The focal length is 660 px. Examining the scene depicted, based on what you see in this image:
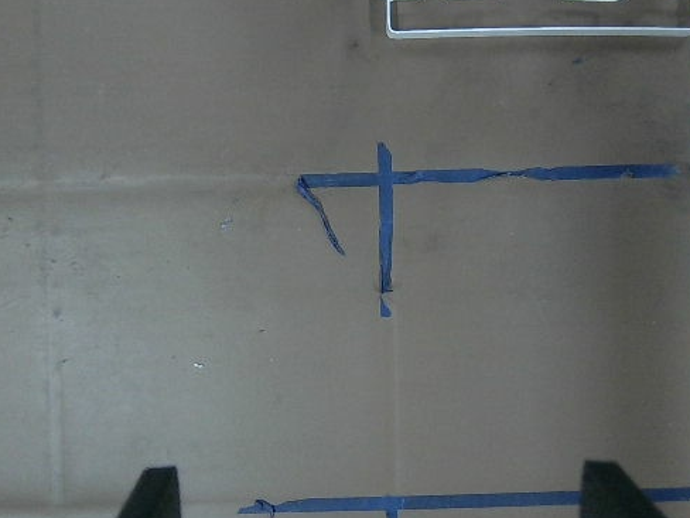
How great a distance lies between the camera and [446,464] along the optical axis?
0.492 metres

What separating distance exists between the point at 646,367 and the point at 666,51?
233 millimetres

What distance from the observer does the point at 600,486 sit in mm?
138

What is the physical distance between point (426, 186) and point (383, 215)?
0.038 m

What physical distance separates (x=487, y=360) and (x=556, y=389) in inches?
2.19

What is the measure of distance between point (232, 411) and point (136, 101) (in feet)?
0.784

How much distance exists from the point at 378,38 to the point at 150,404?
317 mm

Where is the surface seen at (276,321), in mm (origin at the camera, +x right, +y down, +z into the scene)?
(-51, 46, 485)

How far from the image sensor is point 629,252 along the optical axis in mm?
490

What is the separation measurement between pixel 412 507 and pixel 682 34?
401 mm

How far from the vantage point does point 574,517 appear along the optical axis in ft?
1.625

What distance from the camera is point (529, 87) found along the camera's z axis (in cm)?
48.4

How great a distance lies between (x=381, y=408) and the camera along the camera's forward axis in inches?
19.27

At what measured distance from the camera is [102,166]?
0.478 m

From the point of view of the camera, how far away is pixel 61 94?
476mm

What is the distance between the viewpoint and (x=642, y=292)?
0.492 m

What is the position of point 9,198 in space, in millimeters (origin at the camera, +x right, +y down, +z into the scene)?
(-247, -44, 477)

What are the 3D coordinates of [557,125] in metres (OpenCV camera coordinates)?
(0.156, -0.098, 0.486)
